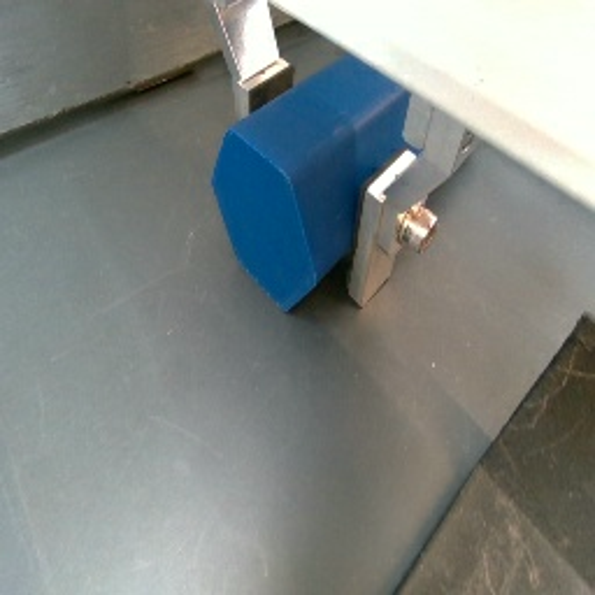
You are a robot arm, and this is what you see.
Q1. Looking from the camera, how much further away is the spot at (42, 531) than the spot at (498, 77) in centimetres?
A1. 3.3 centimetres.

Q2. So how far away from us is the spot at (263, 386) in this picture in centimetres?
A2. 11.8 centimetres.

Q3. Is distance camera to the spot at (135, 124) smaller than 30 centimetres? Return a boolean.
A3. True

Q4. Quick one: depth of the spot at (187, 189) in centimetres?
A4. 16.5 centimetres.

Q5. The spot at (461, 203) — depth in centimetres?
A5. 16.8 centimetres.

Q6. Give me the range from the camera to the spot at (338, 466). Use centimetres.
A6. 10.6 centimetres.

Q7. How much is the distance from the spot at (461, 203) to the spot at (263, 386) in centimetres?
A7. 11.5 centimetres.

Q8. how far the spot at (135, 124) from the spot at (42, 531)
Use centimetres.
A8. 14.9 centimetres.

